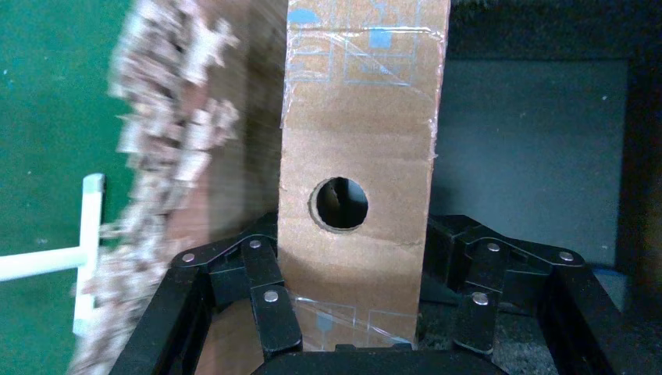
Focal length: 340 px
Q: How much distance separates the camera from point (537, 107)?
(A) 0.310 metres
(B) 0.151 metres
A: (A)
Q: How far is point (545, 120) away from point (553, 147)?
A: 0.025 metres
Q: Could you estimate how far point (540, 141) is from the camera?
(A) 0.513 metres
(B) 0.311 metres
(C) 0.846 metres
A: (B)
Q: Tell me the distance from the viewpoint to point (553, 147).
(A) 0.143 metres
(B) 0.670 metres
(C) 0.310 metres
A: (C)
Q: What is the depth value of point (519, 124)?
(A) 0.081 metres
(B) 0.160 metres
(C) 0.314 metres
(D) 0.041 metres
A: (C)
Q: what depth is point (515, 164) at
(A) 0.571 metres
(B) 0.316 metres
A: (B)
